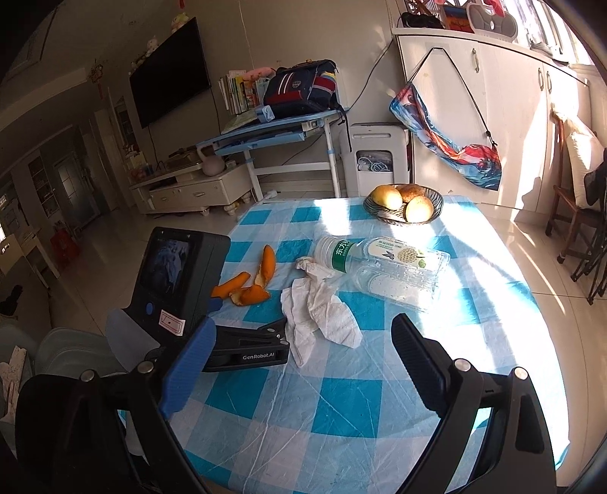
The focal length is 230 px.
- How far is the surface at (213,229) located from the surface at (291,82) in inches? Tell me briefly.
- About 41.1 inches, straight-line.
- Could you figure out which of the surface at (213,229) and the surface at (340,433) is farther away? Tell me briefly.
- The farther one is the surface at (213,229).
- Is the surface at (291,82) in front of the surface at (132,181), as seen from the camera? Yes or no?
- Yes.
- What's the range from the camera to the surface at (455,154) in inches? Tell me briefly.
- Estimated at 32.9 inches.
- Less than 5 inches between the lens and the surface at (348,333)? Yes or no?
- No.
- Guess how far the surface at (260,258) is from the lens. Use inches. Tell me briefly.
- Its depth is about 14.3 inches.
